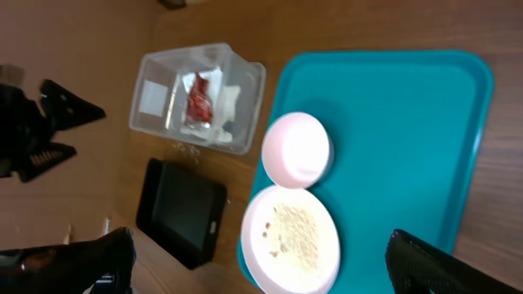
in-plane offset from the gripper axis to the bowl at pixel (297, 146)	right: 6.1 cm, then down: 11.3 cm
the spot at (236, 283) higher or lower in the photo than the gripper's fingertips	lower
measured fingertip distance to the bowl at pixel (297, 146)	35.4 cm
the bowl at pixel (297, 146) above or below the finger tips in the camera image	above
